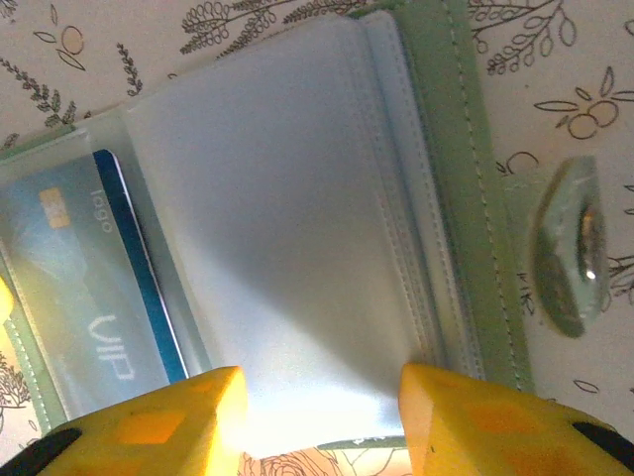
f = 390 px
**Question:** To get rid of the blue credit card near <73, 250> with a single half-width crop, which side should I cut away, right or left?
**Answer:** Left.

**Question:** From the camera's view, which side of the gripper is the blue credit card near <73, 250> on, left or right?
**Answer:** Left.

